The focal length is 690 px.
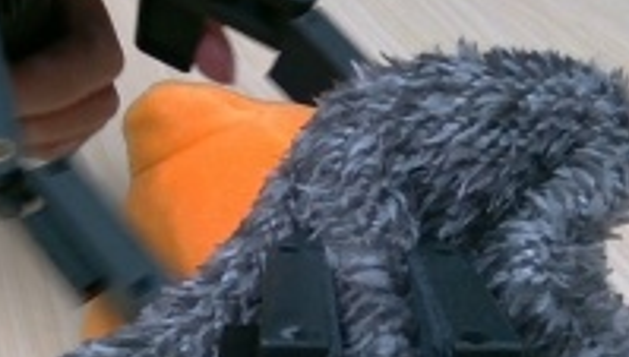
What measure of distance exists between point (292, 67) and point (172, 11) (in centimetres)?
4.2

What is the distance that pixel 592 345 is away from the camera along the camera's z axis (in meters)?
0.086

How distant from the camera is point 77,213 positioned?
0.120m

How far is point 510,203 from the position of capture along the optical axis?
0.091m

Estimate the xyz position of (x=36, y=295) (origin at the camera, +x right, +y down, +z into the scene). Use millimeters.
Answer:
(-102, 43, 244)

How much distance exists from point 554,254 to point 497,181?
1.2cm

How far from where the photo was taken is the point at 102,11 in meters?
0.198

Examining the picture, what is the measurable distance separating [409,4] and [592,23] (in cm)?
10.7

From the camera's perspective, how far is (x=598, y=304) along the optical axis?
0.089 m

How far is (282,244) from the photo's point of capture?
0.090 m

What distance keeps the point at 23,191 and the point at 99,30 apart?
0.083m

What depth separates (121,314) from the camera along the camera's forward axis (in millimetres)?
125

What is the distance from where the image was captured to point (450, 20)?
0.412m

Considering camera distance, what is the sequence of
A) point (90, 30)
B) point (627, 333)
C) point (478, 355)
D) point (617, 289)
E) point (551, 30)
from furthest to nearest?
point (551, 30), point (617, 289), point (90, 30), point (627, 333), point (478, 355)

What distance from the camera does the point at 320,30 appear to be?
16.3 cm

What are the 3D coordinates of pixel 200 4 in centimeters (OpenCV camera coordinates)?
(-2.8, -4.2, 17.0)

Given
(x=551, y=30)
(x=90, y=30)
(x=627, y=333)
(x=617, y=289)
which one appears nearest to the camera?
(x=627, y=333)

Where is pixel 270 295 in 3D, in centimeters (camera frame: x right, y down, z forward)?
(-0.5, 1.4, 7.8)

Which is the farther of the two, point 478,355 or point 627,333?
point 627,333

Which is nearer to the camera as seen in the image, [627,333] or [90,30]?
[627,333]

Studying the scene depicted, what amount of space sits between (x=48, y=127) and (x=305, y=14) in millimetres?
82

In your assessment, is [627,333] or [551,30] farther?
[551,30]

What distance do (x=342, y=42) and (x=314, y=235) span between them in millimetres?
83
